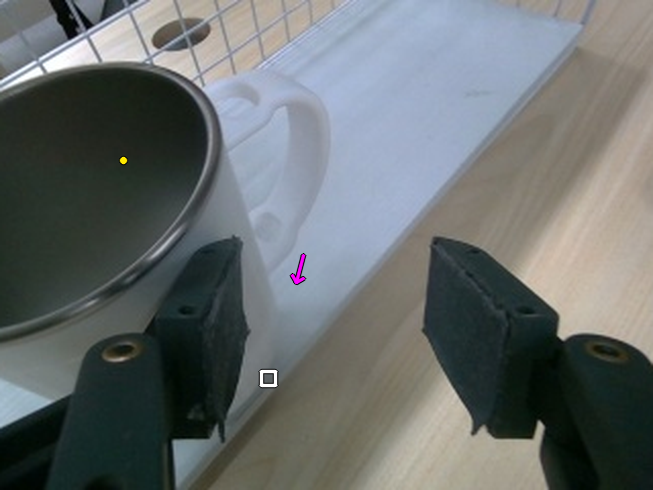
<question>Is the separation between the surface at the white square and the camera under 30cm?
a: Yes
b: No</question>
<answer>a: Yes</answer>
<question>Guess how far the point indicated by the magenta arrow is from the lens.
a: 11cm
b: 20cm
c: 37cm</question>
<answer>b: 20cm</answer>
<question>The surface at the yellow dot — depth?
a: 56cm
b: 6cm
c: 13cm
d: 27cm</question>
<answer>c: 13cm</answer>
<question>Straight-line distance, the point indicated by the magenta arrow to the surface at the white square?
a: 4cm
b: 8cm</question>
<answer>a: 4cm</answer>
